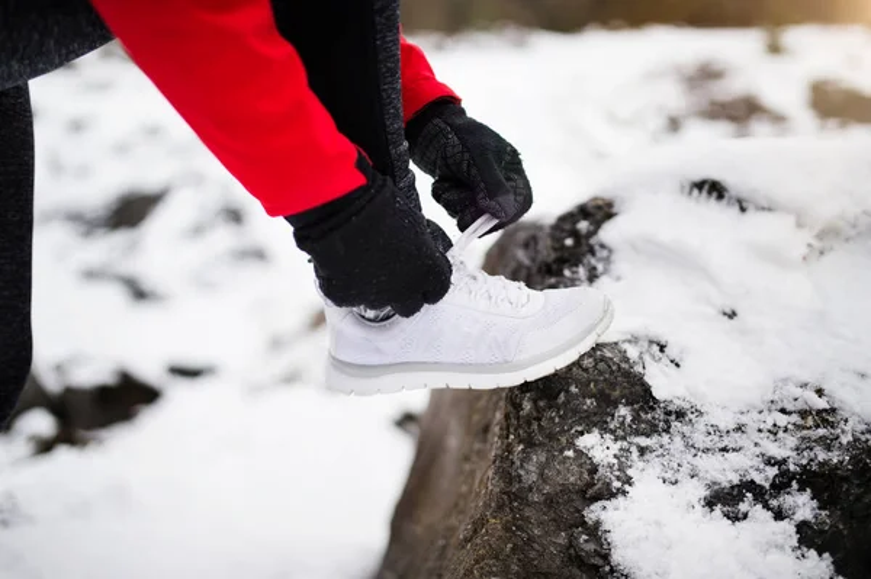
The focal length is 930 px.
Width-wise, the black glove at column 373, row 250 comes in at 10.7 cm.
At full length, the white sneaker measures close to 29.8 cm.
The distance between the lens and the white sneaker is 95.9 cm.
